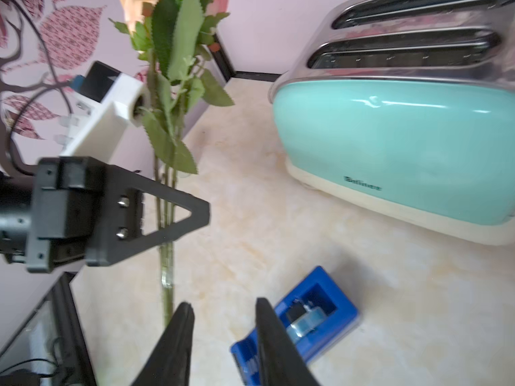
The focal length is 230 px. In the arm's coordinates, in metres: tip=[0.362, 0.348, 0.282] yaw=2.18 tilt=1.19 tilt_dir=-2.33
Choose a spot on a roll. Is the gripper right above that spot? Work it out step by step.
Roll: pixel (305, 322)
Spot straight below the gripper: (319, 355)
Offset right in the picture ≈ -0.001 m
Offset up in the picture ≈ 0.024 m
Picture right, in the arm's axes = (cos(yaw), sin(yaw)) = (cos(2.18), sin(2.18)) = (-0.572, 0.820)
Picture up, in the arm's axes = (-sin(yaw), cos(yaw)) = (-0.820, -0.572)
Move = offset right × picture right + offset up × picture up = -0.001 × (-0.572, 0.820) + 0.024 × (-0.820, -0.572) = (-0.019, -0.015) m
Goal = tip + move = (0.362, 0.348) + (-0.019, -0.015) = (0.343, 0.333) m
Distance to move = √((-0.019)² + (-0.015)²) = 0.024 m
Lined up (within 0.02 m)? 0.024 ≥ 0.02, so no
